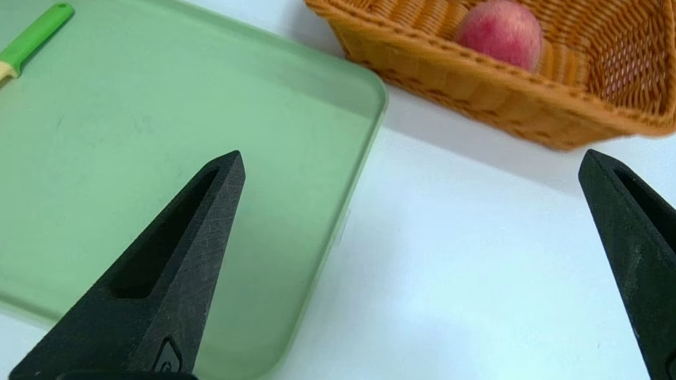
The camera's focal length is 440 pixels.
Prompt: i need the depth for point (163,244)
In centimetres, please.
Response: 8.9 cm

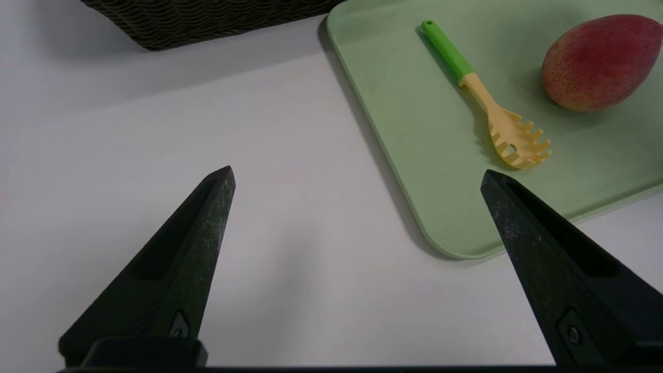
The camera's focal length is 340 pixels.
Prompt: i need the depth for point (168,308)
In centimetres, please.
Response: 7.0 cm

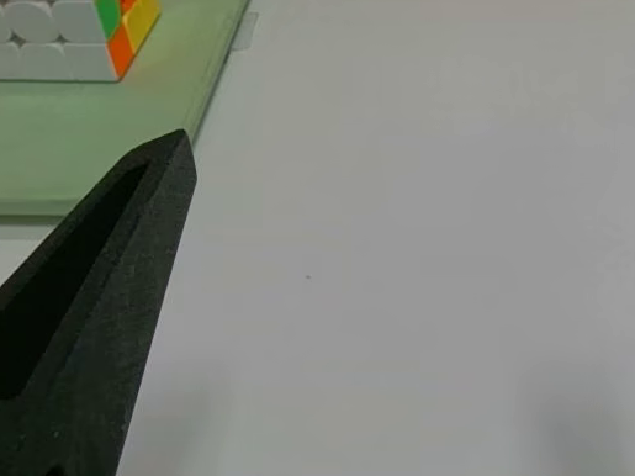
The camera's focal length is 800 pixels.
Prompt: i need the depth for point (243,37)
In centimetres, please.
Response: 35.1 cm

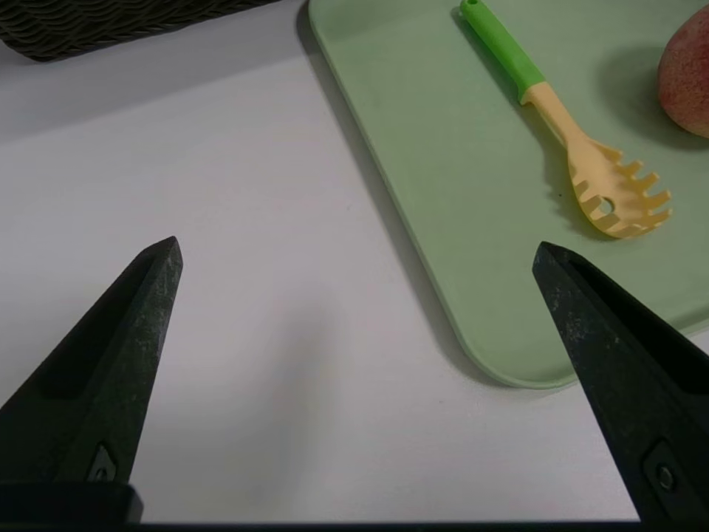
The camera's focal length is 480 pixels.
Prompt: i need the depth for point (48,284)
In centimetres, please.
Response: 22.3 cm

